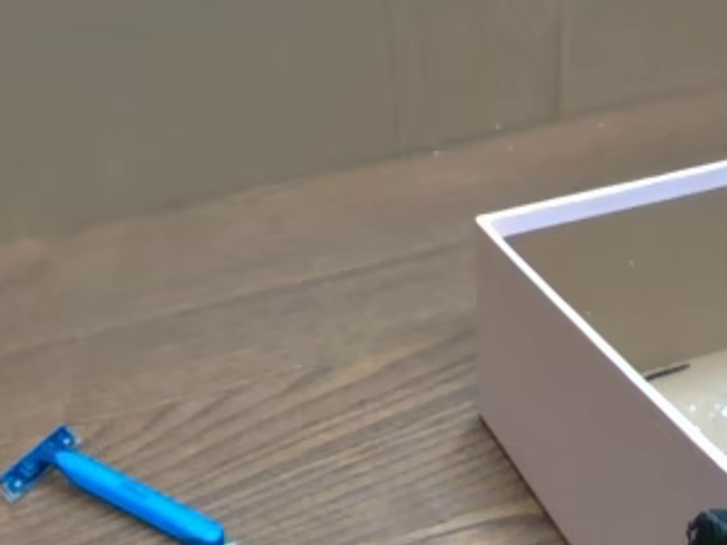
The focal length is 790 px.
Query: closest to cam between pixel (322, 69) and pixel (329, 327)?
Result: pixel (329, 327)
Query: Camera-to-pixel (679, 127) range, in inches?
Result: 25.3 in
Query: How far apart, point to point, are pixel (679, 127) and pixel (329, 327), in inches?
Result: 14.3 in
